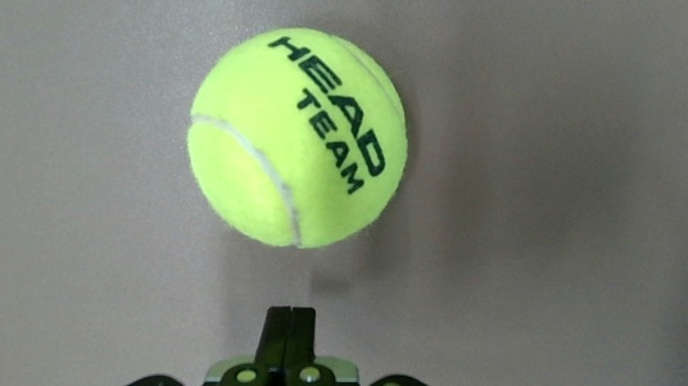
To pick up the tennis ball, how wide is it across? Approx. 57 millimetres
